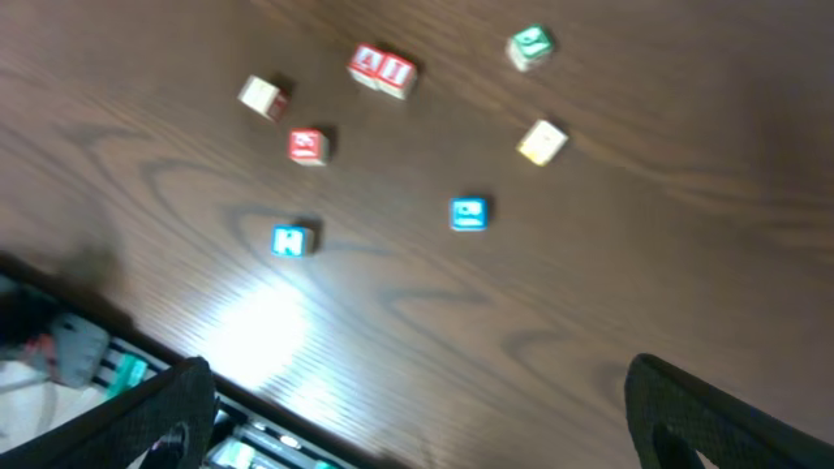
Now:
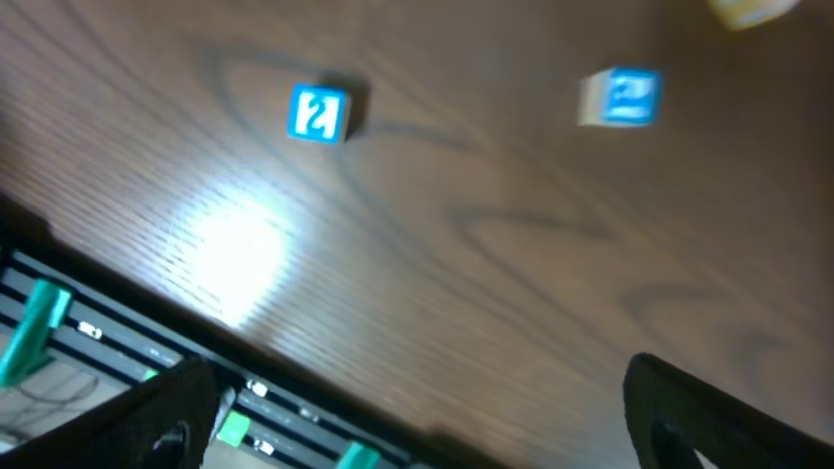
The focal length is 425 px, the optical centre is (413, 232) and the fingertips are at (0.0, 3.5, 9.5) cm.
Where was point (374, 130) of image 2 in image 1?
[328, 247]
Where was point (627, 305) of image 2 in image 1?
[507, 348]
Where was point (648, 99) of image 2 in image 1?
[482, 214]
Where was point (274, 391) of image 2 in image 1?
[269, 426]
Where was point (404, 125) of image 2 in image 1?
[346, 242]
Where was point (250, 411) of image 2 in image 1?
[253, 442]
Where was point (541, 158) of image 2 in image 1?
[431, 254]
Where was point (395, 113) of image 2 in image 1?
[340, 236]
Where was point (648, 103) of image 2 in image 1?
[482, 216]
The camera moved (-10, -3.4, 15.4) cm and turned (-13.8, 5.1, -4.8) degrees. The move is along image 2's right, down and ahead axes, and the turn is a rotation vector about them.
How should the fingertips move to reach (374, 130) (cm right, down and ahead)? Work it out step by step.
In image 1: (328, 247)
Lens distortion: small
Corrected for the turn = (328, 247) rotated by (13.8, -5.1, 4.8) degrees = (289, 133)
Parallax in x = 289 - 374 = -85 px
Pixels from centre = 289 - 413 = -124 px
Depth = (focal length * move right - pixels from centre * move ahead) / parallax = (425 * (-10) - (-124) * 15.4) / (-85) = (-4250 - (-1909.6)) / (-85) = -2340.4 / (-85) = 27.5 cm
Right of the camera = (x - centre x) * depth / focal length = (374 - 413) * 27.5 / 425 = -2.5 cm
Down from the camera = (y - centre y) * depth / focal length = (130 - 232) * 27.5 / 425 = -6.6 cm
From the fingertips = (right, down, depth) - fingertips = (-2.5, -6.6, 27.5) - (0.0, 3.5, 9.5) = (-2.5, -10.1, 18.0) cm
Would the fingertips close on that exact spot? no
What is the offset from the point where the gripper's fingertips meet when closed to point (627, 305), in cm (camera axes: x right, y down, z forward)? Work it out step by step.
In image 1: (507, 348)
Lens distortion: small
Corrected for the turn = (507, 348) rotated by (13.8, -5.1, 4.8) degrees = (460, 248)
Parallax in x = 460 - 627 = -167 px
Pixels from centre = 460 - 413 = 47 px
Depth = (focal length * move right - pixels from centre * move ahead) / parallax = (425 * (-10) - 47 * 15.4) / (-167) = (-4250 - 723.8) / (-167) = -4973.8 / (-167) = 29.8 cm
Right of the camera ≈ 15.2 cm
Down from the camera ≈ 5.2 cm
From the fingertips = (right, down, depth) - fingertips = (15.2, 5.2, 29.8) - (0.0, 3.5, 9.5) = (15.2, 1.7, 20.3) cm
Would the fingertips close on that exact spot? no
